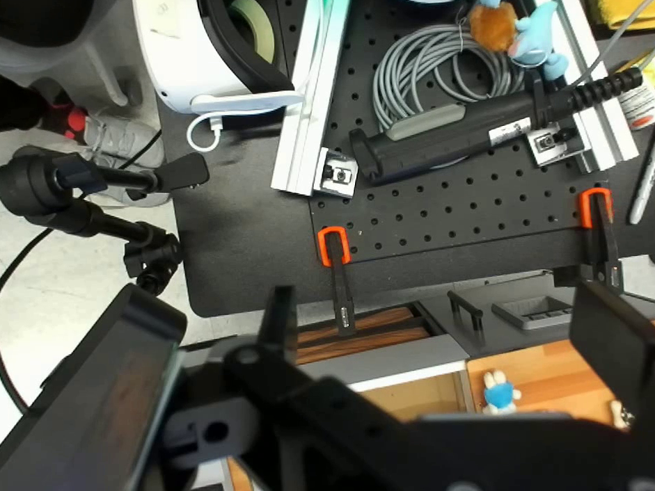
Depth of the point at 54,341 from the viewer in cm? Roughly is fine.
In this image, the depth of the point at 54,341 is roughly 127 cm.
What's the distance from my viewpoint to the orange-tipped clamp seen at 337,282 in cm? Roughly is fine.
Along the camera's viewing axis, the orange-tipped clamp seen at 337,282 is 52 cm out.
what depth is the point at 608,124 at
I need it in cm. Roughly is fine.
The picture puts the point at 608,124 at a depth of 49 cm.
